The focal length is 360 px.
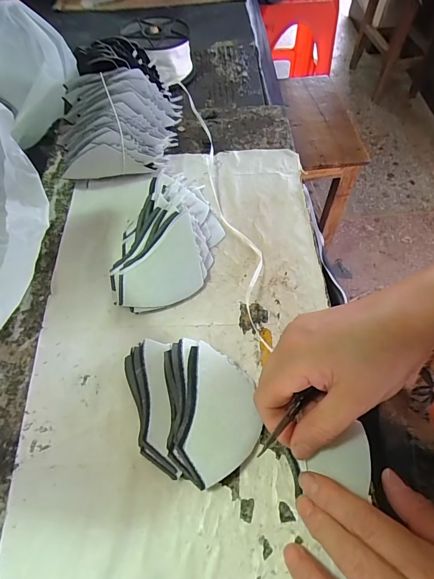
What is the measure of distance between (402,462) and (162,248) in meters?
0.290

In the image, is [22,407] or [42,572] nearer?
[42,572]

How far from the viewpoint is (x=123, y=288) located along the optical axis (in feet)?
1.017

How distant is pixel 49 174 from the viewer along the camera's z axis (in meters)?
0.413

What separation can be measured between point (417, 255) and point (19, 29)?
1.299 metres

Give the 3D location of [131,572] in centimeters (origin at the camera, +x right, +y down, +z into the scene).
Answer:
(-5.4, 18.0, 22.6)

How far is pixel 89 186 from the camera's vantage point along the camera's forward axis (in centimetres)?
40.1

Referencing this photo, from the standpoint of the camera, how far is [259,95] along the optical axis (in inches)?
19.31

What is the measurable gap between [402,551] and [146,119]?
1.349ft

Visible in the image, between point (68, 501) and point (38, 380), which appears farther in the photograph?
point (38, 380)

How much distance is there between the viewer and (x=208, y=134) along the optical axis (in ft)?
1.451

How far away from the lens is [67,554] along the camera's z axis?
23.0 cm

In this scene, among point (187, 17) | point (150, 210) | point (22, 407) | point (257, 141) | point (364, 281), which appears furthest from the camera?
point (364, 281)

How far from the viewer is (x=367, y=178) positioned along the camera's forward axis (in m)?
1.449

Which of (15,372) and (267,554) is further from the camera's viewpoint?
(15,372)

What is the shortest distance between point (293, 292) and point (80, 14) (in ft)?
2.342

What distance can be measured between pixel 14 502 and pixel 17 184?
0.767 feet

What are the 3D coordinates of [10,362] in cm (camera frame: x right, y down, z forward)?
(-17.2, 6.1, 29.7)

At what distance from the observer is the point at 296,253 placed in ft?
1.142

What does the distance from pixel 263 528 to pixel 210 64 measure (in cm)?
59.0

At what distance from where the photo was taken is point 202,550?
0.230 m

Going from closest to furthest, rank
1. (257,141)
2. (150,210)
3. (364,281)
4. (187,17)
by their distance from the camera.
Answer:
(150,210) < (257,141) < (187,17) < (364,281)

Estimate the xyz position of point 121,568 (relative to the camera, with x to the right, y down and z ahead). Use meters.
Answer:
(-0.061, 0.178, 0.227)
